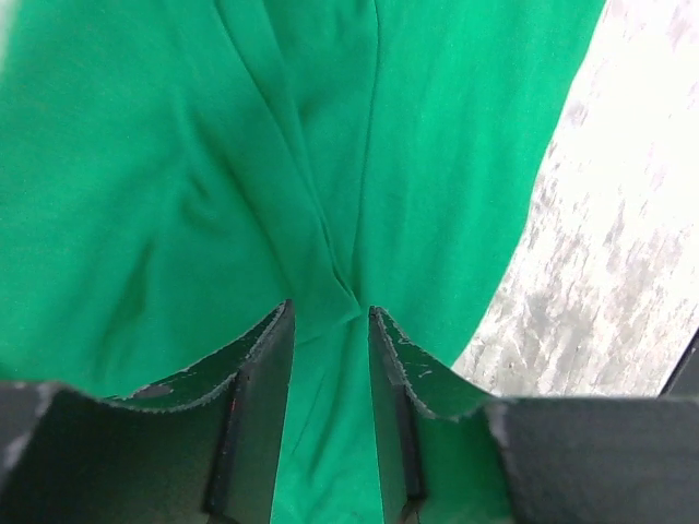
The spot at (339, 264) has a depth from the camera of 17 centimetres.
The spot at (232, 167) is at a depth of 16 centimetres.
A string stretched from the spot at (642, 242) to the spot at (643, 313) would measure 4 centimetres.
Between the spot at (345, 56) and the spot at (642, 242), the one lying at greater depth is the spot at (642, 242).
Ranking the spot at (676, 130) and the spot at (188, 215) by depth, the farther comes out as the spot at (676, 130).
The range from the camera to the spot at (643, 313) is 25 centimetres.
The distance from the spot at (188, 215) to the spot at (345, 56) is 8 centimetres.
